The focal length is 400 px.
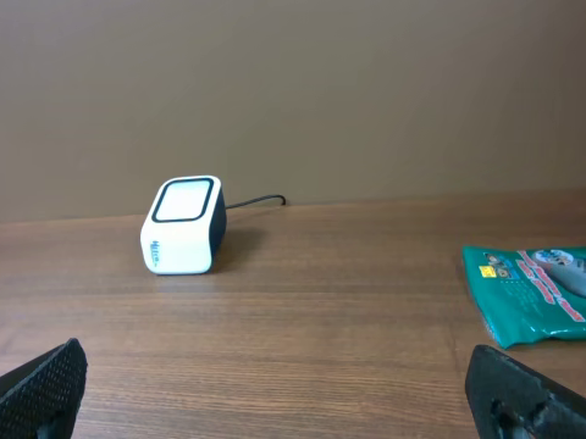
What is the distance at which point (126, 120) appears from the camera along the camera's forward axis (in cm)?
60.8

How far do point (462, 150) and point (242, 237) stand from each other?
338 millimetres

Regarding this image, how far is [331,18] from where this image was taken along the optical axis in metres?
0.51

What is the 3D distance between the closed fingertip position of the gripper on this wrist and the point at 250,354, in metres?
0.28

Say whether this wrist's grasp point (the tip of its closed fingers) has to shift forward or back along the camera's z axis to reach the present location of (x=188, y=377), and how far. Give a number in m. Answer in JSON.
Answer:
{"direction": "forward", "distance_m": 0.248}

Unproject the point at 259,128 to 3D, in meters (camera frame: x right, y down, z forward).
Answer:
(-0.051, -0.136, 0.592)

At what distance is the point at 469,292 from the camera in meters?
0.41

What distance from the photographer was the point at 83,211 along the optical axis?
697mm

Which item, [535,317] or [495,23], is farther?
[495,23]

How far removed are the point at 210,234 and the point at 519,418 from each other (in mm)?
427

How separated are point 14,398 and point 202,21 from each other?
1.828ft

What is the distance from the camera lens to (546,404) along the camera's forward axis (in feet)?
0.23

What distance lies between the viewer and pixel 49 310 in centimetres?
45.6

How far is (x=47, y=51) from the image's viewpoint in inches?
22.45

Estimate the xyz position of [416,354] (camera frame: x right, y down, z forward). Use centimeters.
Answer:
(10.5, 11.4, 34.0)

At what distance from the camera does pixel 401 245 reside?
50.1 centimetres

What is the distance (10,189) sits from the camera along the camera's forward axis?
693mm

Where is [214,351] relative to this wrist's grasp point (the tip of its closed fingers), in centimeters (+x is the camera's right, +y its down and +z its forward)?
(-7.0, 9.0, 27.3)

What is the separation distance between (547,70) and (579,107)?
0.07 metres

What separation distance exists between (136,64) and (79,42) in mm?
87

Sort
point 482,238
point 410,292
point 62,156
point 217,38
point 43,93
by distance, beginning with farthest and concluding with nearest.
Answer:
point 62,156, point 43,93, point 217,38, point 482,238, point 410,292

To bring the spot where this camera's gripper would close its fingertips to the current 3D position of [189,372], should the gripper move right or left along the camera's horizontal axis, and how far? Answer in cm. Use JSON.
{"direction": "left", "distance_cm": 8.7}

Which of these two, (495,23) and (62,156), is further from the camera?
(62,156)

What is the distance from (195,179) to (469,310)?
0.37 metres

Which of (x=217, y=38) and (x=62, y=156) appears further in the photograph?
(x=62, y=156)

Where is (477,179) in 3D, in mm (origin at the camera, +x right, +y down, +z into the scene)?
(271, -58, 592)

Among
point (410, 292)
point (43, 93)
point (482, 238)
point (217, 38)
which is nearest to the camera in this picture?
point (410, 292)
